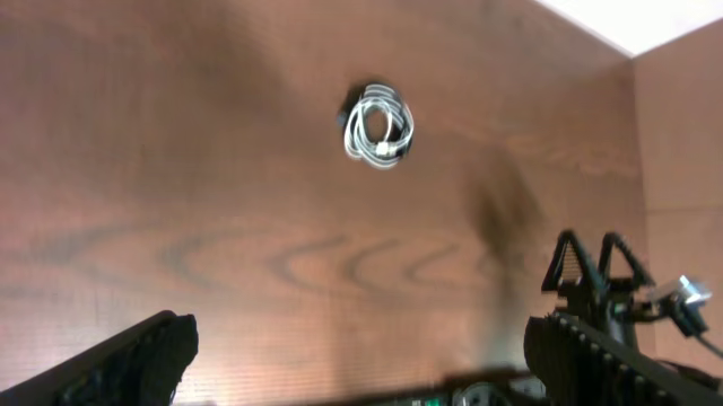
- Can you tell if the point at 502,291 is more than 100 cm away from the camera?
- no
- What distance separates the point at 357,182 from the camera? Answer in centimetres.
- 49.4 cm
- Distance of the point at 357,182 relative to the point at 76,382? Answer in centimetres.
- 44.0 cm
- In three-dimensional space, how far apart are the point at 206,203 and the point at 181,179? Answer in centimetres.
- 3.5 cm
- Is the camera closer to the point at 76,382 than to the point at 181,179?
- yes
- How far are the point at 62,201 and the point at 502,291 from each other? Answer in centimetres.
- 59.3 cm
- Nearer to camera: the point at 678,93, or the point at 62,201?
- the point at 62,201
